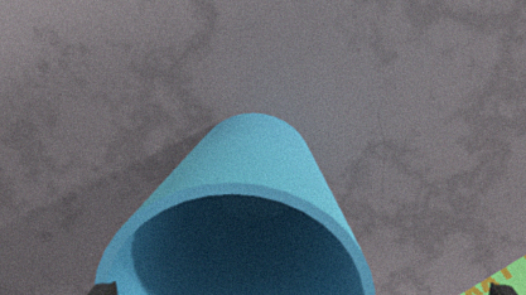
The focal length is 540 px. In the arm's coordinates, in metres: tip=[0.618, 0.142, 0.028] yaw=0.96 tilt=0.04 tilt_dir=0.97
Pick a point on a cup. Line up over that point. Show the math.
Cup: at (240, 277)
Spot straight below the gripper: (292, 140)
Error right in the image: about -0.022 m
Error up in the image: about -0.042 m
Image right, in the arm's axes = (cos(yaw), sin(yaw)) = (cos(0.96), sin(0.96)) = (0.574, 0.819)
Image up, in the arm's axes = (-sin(yaw), cos(yaw)) = (-0.819, 0.574)
Move = error right * image right + error up * image up = -0.022 * (0.574, 0.819) + (-0.042) * (-0.819, 0.574) = (0.022, -0.042) m
New position = tip + move = (0.618, 0.142) + (0.022, -0.042) = (0.640, 0.100) m
Length of the move = sqrt(0.022^2 + (-0.042)^2) = 0.047 m
Already lined up (within 0.02 m)? 0.047 >= 0.02, so no
